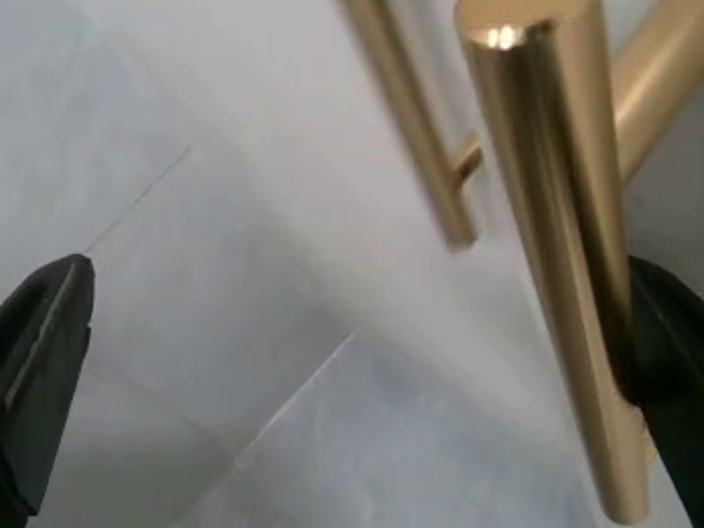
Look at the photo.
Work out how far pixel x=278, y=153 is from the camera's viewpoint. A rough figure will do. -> It's roughly 45 cm from the lens.
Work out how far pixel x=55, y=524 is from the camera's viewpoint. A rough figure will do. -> It's roughly 72 cm from the lens.
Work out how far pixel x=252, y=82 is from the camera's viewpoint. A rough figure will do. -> It's roughly 37 cm from the lens.
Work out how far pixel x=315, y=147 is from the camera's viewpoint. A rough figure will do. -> It's roughly 38 cm from the lens.
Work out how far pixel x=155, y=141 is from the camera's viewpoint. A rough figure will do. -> It's roughly 57 cm from the lens.
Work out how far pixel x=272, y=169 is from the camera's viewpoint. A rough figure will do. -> It's roughly 49 cm from the lens.
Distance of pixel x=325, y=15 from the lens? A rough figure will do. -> That's 25 cm.
